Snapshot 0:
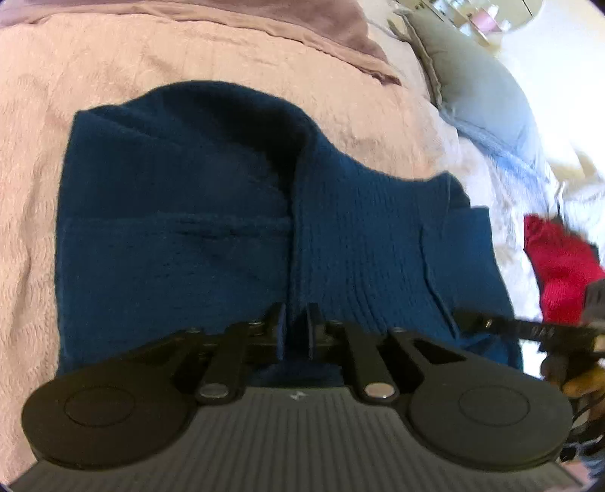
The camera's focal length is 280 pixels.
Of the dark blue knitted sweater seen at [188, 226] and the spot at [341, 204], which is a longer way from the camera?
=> spot at [341, 204]
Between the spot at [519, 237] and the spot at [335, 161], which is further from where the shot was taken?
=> spot at [519, 237]
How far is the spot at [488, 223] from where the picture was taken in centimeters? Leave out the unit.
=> 32.5
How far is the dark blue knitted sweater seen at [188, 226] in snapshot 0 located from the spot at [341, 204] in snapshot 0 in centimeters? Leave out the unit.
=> 10.1
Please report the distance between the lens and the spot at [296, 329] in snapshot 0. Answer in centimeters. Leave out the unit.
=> 14.6
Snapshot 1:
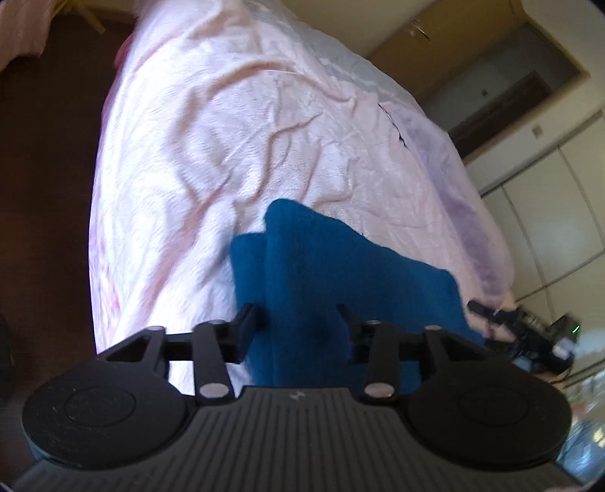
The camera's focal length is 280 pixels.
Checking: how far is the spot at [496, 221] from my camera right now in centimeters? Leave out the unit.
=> 176.8
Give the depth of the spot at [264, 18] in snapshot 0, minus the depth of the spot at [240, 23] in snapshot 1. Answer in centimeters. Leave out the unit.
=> -13.5
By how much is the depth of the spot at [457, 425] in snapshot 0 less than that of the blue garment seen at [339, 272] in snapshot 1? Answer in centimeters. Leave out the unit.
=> 13.9
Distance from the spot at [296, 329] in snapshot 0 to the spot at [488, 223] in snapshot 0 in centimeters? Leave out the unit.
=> 33.1
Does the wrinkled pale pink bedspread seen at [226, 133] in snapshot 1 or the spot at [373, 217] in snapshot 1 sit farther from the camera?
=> spot at [373, 217] in snapshot 1
